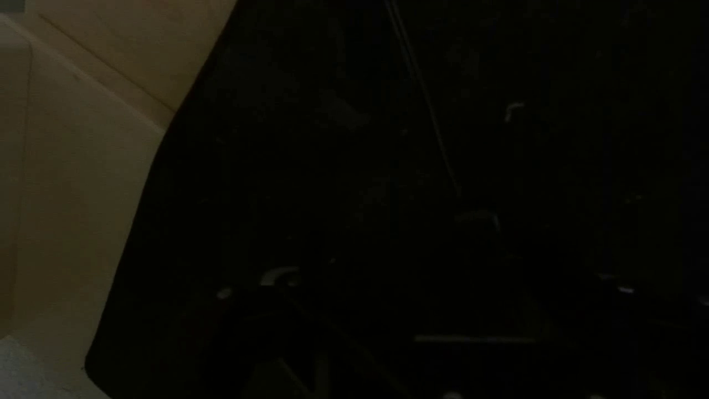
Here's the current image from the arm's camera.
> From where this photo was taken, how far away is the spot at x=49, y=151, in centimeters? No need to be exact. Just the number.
23
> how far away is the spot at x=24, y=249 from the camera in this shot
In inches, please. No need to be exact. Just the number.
11
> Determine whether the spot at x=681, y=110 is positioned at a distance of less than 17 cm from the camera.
Yes
